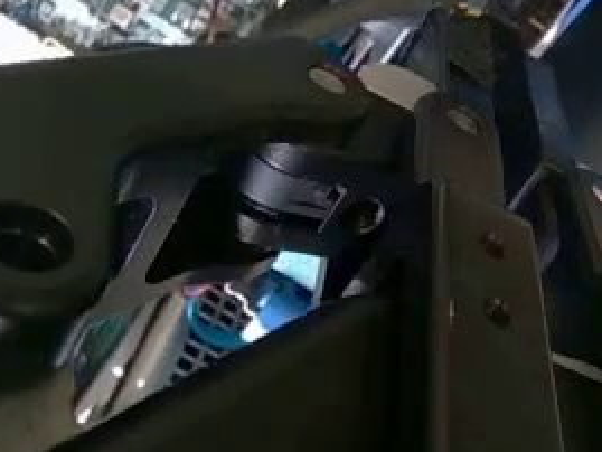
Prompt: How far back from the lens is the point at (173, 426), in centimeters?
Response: 7.0 cm.

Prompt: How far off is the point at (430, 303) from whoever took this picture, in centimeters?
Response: 8.1 cm.

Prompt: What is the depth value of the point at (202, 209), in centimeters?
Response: 10.6 cm.

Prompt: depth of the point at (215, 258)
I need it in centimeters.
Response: 10.5 cm.

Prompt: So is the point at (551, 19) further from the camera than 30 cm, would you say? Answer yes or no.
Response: No.

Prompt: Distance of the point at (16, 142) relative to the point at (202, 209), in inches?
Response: 1.2 in.

